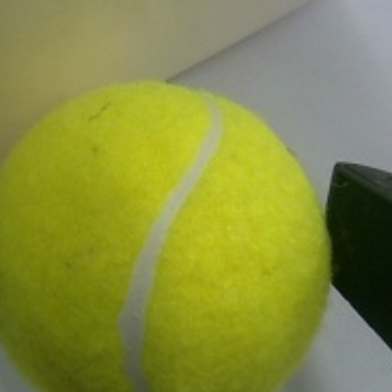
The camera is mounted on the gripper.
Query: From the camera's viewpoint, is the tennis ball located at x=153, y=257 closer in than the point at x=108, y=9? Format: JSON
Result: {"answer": true}
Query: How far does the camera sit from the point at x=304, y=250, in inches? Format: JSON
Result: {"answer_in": 3.3}
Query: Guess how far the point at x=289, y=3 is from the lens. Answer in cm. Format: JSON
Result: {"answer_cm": 15.3}
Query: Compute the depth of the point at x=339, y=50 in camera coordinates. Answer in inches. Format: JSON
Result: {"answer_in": 6.6}
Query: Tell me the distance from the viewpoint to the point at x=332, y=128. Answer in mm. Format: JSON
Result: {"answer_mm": 155}
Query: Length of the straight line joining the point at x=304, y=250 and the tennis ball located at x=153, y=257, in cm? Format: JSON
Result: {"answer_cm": 2.8}
